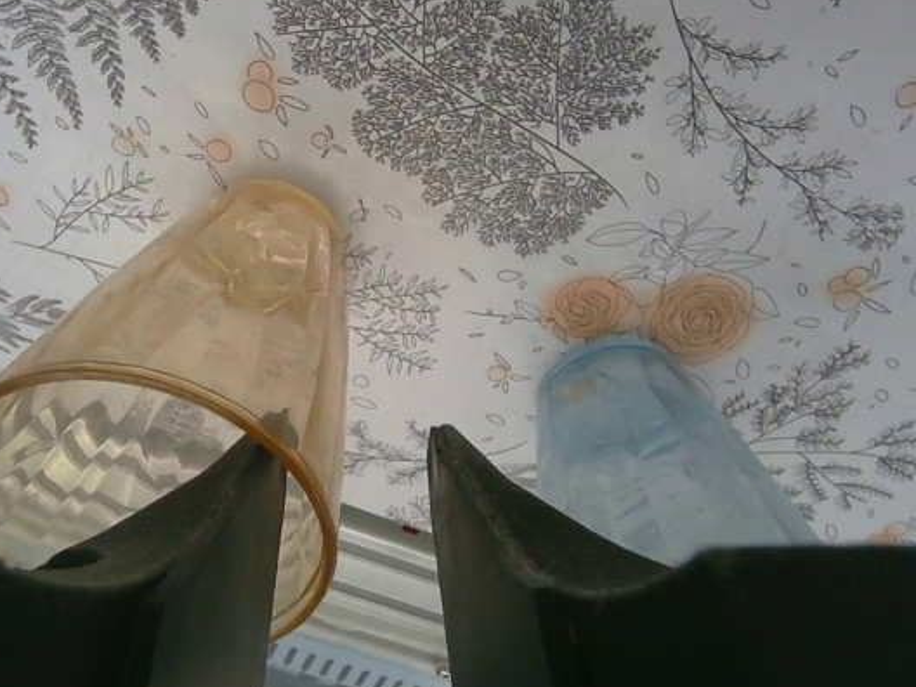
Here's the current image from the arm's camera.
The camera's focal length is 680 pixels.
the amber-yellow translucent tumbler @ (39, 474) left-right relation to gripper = left
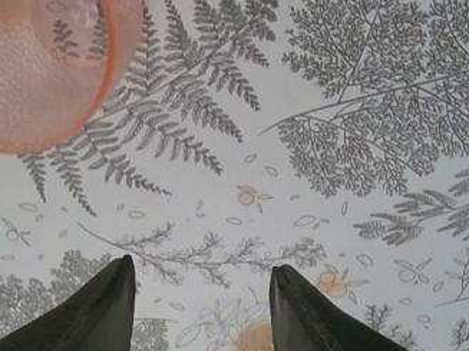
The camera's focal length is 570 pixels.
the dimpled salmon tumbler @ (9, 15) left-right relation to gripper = left
